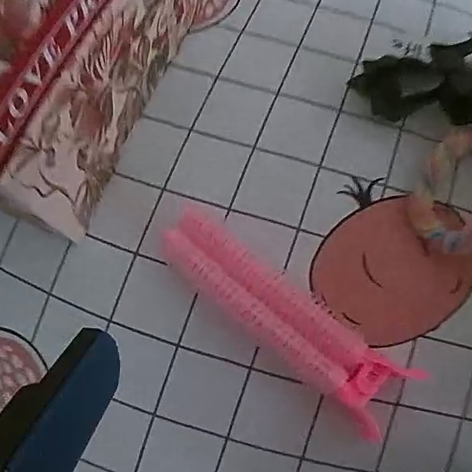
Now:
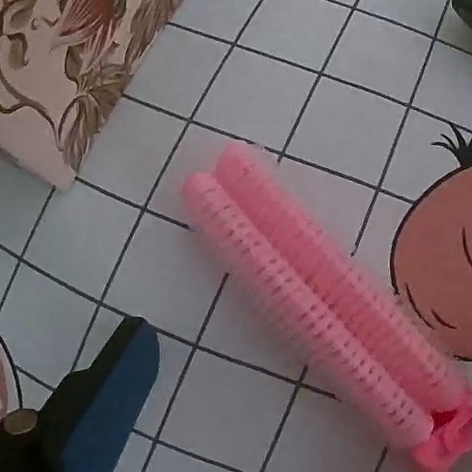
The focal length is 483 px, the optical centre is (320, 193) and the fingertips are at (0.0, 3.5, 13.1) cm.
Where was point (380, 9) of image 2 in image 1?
[297, 92]
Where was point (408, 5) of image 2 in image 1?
[320, 85]
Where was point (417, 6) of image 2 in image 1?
[327, 85]
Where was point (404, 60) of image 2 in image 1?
[316, 130]
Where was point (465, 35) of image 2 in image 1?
[362, 106]
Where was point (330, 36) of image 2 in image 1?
[260, 117]
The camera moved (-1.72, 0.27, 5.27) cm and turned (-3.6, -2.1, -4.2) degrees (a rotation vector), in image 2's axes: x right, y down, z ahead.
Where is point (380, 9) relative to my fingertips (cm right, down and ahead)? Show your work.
Same point in image 1: (297, 92)
Lens distortion: large, but it mostly cancels out here
With the camera's turn undone = (297, 92) rotated by (3.6, 2.1, 4.2) degrees = (323, 59)
Parallax in x = 323 − 380 = -57 px
Pixels from centre = 323 − 320 = 3 px
Depth = (focal length × move right − pixels from centre × move ahead) / parallax = (483 × (-1.72) − 3 × 5.27) / (-57) = (-830.76 − 15.81) / (-57) = -846.57 / (-57) = 14.9 cm
Right of the camera ≈ 2.0 cm
Down from the camera ≈ -6.0 cm
From the fingertips = (right, down, depth) − fingertips = (2.0, -6.0, 14.9) − (0.0, 3.5, 13.1) = (2.0, -9.5, 1.8) cm
Is that point where the fingertips would close? no
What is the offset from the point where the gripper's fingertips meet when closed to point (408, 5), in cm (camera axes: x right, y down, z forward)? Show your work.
Same point in image 1: (320, 85)
Lens distortion: too large to triangulate
Estimated depth ≈ 14.3 cm
Right of the camera ≈ 2.8 cm
Down from the camera ≈ -6.0 cm
From the fingertips = (right, down, depth) − fingertips = (2.8, -6.0, 14.3) − (0.0, 3.5, 13.1) = (2.8, -9.5, 1.2) cm
Is that point where the fingertips would close? no
